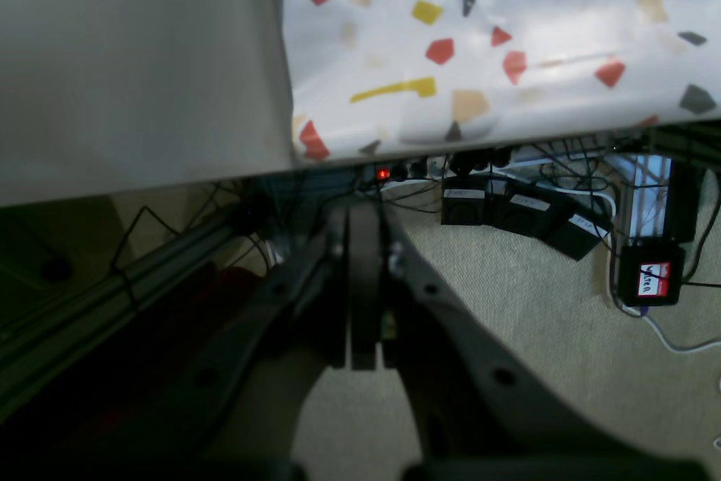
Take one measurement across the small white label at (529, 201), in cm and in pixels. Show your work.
Physical span ≈ 7.8 cm
Edge pixels: (512, 197), (548, 207)
Apparent span = √((548 − 512)² + (207 − 197)²) = 37 px
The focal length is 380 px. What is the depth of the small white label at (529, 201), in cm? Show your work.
Depth = focal length × physical span ÷ apparent span = 380 × 7.8 ÷ 37 = 80.1 cm
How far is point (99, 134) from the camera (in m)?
0.176
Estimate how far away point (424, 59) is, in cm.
12.9
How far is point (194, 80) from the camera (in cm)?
15.7
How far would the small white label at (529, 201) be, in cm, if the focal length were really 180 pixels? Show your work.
Depth = focal length × physical span ÷ apparent span = 180 × 7.8 ÷ 37 = 37.9 cm
